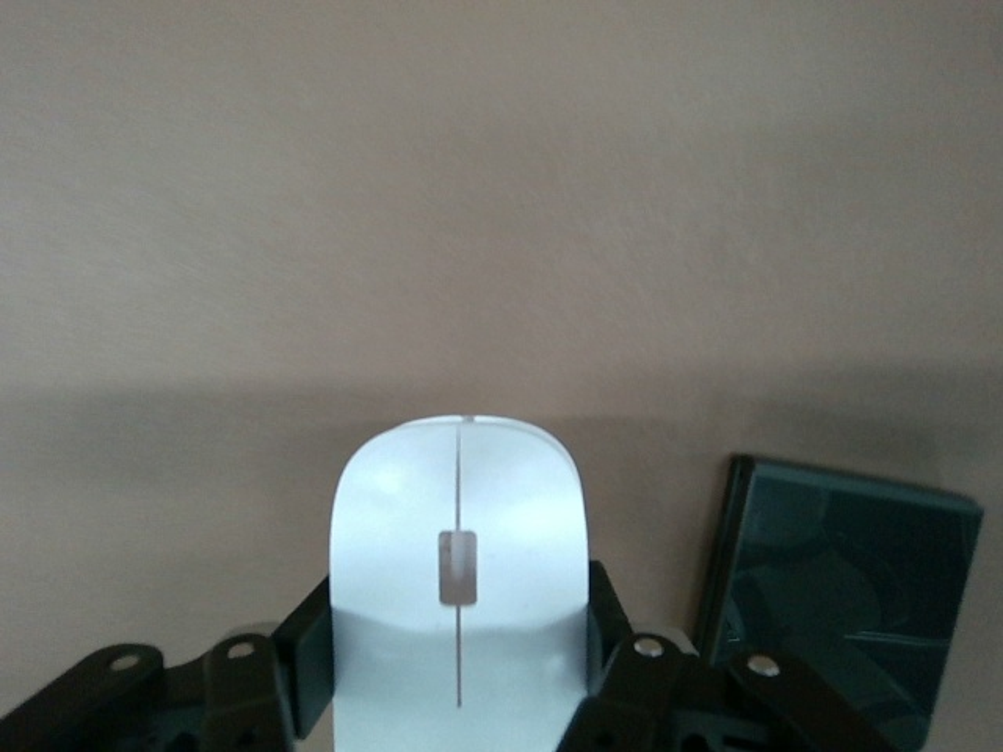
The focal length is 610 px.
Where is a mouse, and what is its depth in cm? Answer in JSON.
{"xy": [461, 536], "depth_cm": 12.3}
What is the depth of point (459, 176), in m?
0.18
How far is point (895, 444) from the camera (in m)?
0.19
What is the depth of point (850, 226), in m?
0.18
